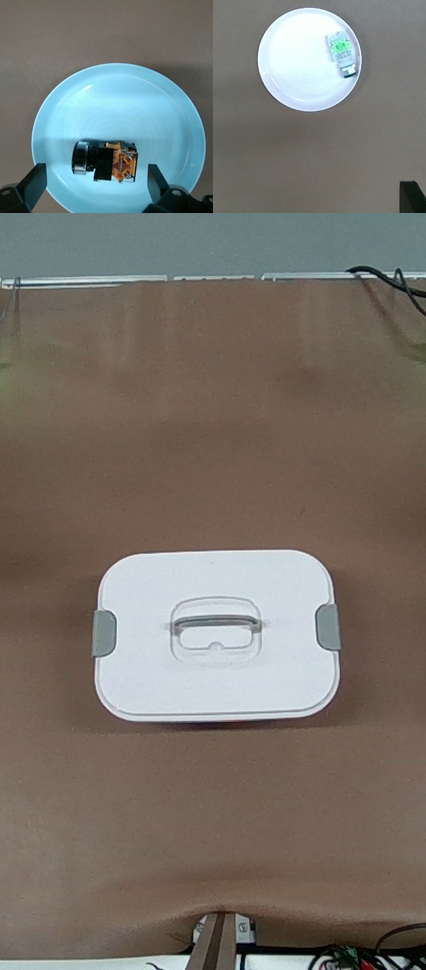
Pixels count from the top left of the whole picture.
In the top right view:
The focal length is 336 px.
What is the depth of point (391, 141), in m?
0.62
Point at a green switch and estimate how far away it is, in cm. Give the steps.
Location: (343, 53)
Opposite edges: (335, 33), (352, 75)
Apparent span = √((352 − 335)² + (75 − 33)²) = 45 px
True span ≈ 8.1 cm
Distance = focal length × true span / apparent span = 336 × 8.1 / 45 = 60.5 cm
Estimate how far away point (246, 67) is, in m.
0.62
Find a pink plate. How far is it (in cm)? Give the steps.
Location: (296, 69)
Opposite edges: (257, 60), (361, 60)
Apparent span = 361 − 257 = 104 px
True span ≈ 18.5 cm
Distance = focal length × true span / apparent span = 336 × 18.5 / 104 = 59.8 cm
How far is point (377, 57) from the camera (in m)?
0.61
